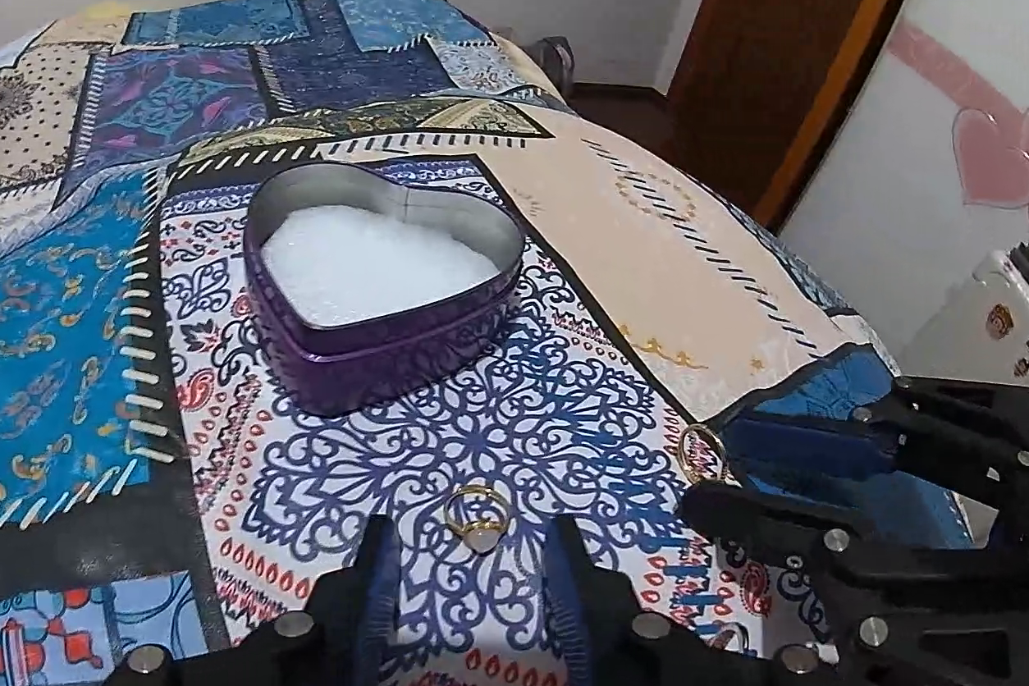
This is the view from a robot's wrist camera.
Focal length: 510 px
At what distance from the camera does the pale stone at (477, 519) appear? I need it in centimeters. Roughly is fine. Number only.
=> 14
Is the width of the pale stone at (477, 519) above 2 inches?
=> nope
